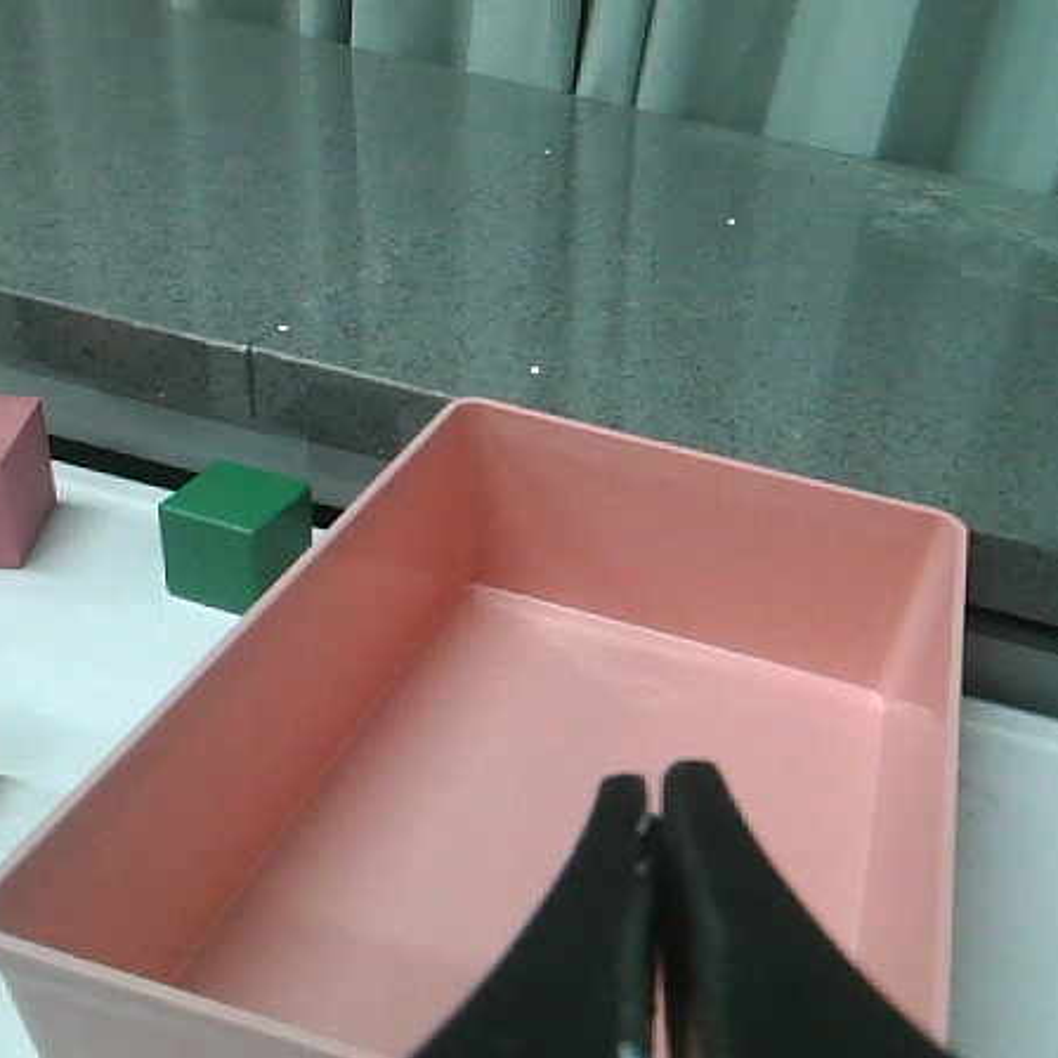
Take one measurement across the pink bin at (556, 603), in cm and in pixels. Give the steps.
Real span: about 29.2 cm
Opposite edges: (55, 814), (957, 681)
Apparent span = sqrt((957 - 55)^2 + (814 - 681)^2) = 912 px
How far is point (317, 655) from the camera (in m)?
0.43
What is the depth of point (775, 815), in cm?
48.0
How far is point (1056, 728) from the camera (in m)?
0.56
